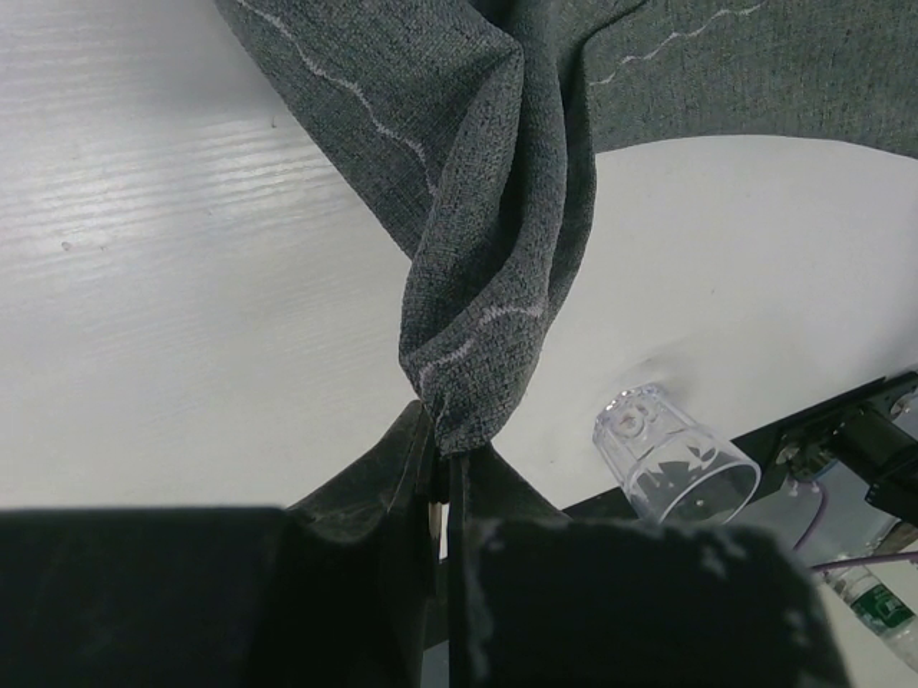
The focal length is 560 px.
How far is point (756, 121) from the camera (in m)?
0.299
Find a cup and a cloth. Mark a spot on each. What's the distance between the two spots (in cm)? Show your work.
Cup: at (680, 473), depth ≈ 35.6 cm
Cloth: at (451, 86), depth ≈ 14.6 cm
Difference across the image ≈ 20.4 cm
Depth difference = 35.6 - 14.6 = 21.0 cm
Straight-line distance = sqrt(difference across the image^2 + depth difference^2) = sqrt(20.4^2 + 21.0^2) = 29.3 cm
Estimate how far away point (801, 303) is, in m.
0.432
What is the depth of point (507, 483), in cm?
8.9
